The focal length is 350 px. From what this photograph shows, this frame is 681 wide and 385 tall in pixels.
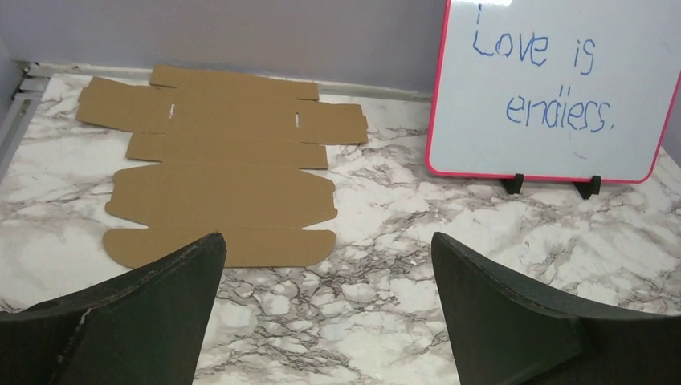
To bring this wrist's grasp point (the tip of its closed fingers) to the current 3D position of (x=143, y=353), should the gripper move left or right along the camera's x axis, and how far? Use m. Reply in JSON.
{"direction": "left", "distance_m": 0.044}

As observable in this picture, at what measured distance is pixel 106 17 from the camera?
45.7 cm

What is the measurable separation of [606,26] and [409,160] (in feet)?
1.115

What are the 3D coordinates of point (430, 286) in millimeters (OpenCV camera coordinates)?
(104, 109, 420)

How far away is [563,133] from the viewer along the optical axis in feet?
1.733

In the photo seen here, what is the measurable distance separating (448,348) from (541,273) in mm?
188

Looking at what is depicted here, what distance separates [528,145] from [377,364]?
386 millimetres

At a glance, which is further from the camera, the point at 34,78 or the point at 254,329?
the point at 34,78

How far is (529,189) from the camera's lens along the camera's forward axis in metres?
0.559

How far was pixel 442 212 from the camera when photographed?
489 mm

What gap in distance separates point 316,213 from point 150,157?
219 millimetres

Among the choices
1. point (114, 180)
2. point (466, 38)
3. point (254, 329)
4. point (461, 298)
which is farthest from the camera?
point (466, 38)

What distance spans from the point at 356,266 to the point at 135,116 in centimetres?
35.1

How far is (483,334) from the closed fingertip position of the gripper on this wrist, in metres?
0.073

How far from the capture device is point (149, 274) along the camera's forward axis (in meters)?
0.096

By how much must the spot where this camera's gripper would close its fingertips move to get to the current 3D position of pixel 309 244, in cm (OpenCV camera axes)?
(-3.3, 3.8, 26.4)

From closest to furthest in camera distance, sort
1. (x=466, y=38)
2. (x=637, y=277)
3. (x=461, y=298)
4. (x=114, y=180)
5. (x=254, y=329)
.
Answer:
(x=461, y=298), (x=254, y=329), (x=114, y=180), (x=466, y=38), (x=637, y=277)

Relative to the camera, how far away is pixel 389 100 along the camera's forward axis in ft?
1.985

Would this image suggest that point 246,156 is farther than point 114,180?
Yes

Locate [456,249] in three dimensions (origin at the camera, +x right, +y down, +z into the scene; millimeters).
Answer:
(39, 18, 120)

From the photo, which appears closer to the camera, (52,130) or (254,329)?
(254,329)

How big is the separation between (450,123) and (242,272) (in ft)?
1.106

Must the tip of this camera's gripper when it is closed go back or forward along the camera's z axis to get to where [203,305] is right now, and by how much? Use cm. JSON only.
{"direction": "back", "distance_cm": 2.4}

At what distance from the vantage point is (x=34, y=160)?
1.298ft

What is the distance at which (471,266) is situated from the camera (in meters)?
0.104

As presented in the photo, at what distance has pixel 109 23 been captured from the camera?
0.465m

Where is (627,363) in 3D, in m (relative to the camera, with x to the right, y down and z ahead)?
(0.043, 0.025, 0.052)
